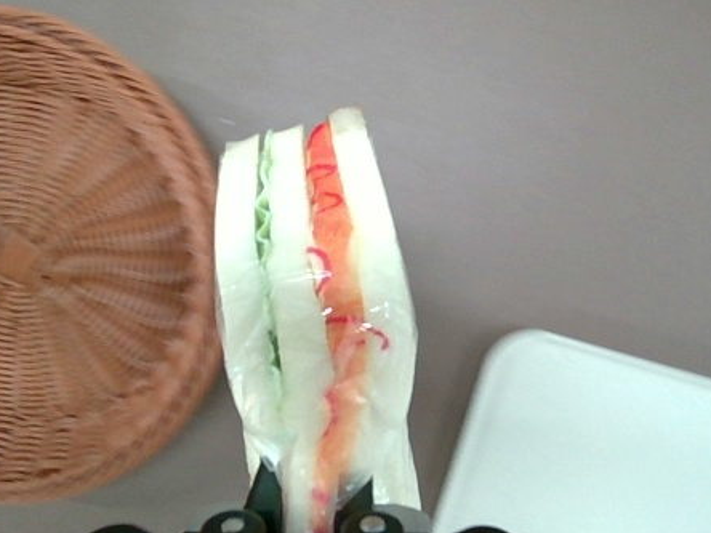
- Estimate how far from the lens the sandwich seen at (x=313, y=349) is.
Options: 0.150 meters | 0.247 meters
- 0.150 meters
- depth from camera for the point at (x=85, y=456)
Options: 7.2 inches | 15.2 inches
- 15.2 inches
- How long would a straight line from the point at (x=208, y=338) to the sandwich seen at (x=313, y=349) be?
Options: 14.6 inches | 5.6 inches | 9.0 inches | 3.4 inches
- 9.0 inches
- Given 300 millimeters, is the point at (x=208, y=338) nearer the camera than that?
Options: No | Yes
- No
